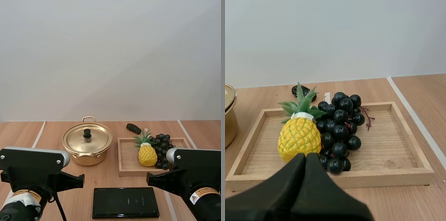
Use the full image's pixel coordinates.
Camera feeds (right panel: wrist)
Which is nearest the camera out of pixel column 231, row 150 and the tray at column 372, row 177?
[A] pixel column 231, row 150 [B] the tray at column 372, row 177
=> B
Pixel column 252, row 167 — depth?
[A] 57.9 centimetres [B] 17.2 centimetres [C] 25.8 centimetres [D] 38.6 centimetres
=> C
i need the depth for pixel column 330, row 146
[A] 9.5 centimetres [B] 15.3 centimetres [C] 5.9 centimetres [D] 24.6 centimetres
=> D
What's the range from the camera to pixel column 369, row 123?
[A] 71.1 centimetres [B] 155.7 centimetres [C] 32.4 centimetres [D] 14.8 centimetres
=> C
